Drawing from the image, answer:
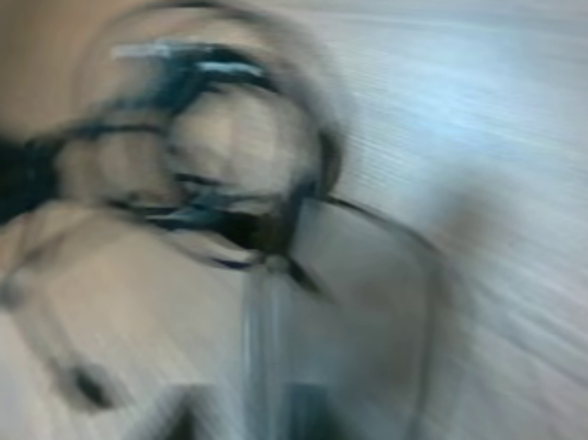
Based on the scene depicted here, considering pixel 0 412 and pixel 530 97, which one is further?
pixel 0 412

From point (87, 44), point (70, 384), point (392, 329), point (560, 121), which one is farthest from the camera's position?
point (87, 44)

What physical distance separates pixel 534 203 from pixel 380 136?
9.1cm

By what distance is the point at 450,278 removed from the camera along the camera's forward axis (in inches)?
10.67

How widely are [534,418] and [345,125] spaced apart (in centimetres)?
17.4

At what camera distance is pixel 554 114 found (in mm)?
258

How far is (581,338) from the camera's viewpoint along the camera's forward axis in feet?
0.754

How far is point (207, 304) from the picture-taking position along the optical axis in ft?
1.248

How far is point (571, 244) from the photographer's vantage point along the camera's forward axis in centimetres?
24.0

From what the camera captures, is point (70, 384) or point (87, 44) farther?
point (87, 44)

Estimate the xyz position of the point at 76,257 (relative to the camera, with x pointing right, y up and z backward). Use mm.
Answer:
(-185, -32, -514)

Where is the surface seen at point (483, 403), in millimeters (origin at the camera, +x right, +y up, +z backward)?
(74, -72, -248)

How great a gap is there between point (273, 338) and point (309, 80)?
15.4cm

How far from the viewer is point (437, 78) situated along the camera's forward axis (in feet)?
0.996

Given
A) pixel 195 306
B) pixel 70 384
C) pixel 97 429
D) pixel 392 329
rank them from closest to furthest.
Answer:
pixel 392 329, pixel 195 306, pixel 97 429, pixel 70 384

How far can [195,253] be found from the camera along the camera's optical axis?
40.1 cm

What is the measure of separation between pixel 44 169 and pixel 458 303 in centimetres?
18.1

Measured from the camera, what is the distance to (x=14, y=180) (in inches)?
9.27

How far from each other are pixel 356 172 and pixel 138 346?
202 mm

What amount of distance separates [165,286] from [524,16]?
273 millimetres

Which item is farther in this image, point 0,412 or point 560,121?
point 0,412

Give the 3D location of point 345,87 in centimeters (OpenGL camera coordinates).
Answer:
(2.8, 7.5, -34.6)

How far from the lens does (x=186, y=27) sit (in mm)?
487
